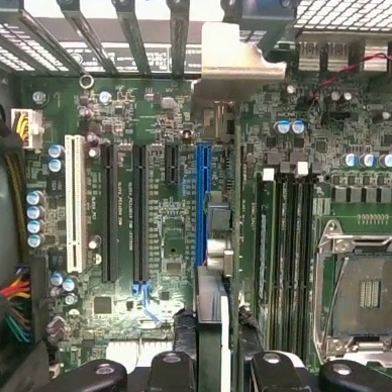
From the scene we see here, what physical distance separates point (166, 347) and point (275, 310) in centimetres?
7.8

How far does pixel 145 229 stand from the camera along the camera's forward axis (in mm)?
252

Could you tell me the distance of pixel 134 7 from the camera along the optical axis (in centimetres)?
14.9

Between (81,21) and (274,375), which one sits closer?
(274,375)

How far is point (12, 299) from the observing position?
22.4cm

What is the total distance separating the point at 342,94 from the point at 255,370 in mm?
202

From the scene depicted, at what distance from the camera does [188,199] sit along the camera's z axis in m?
0.26

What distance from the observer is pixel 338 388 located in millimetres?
93

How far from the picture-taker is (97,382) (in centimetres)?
9.1

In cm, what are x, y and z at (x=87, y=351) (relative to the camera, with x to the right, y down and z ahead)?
(-7.4, 10.5, 26.6)

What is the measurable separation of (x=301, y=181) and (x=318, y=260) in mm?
55

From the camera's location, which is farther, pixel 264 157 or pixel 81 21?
pixel 264 157

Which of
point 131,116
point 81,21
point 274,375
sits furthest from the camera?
point 131,116

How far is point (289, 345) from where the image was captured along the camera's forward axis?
0.883 feet

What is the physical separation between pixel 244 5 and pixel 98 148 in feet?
0.45

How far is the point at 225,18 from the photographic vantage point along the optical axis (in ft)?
0.51

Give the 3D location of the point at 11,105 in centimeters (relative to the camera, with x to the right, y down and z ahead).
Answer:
(-11.6, -5.7, 24.9)
